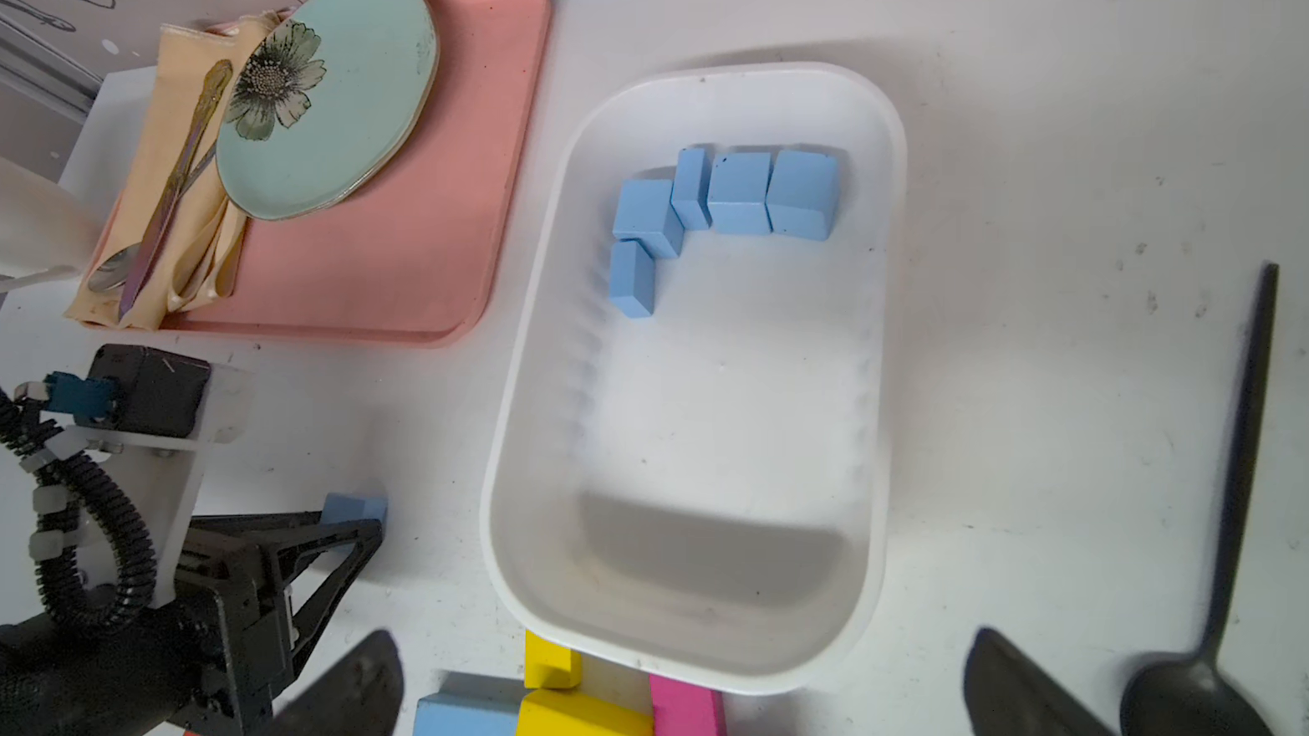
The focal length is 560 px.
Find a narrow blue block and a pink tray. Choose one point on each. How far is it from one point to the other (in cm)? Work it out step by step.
Narrow blue block: pixel (646, 219), depth ≈ 29.7 cm
Pink tray: pixel (379, 268), depth ≈ 38.1 cm
Gap in the image plane ≈ 18.7 cm
Depth gap = 38.1 - 29.7 = 8.4 cm
Distance = sqrt(gap in the image plane^2 + depth gap^2) = sqrt(18.7^2 + 8.4^2) = 20.5 cm
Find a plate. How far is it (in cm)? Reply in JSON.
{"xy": [333, 83], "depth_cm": 43.9}
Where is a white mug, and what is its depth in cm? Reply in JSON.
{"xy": [16, 229], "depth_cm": 41.5}
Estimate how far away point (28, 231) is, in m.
0.422
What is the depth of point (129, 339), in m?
0.438
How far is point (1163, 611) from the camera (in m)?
0.219
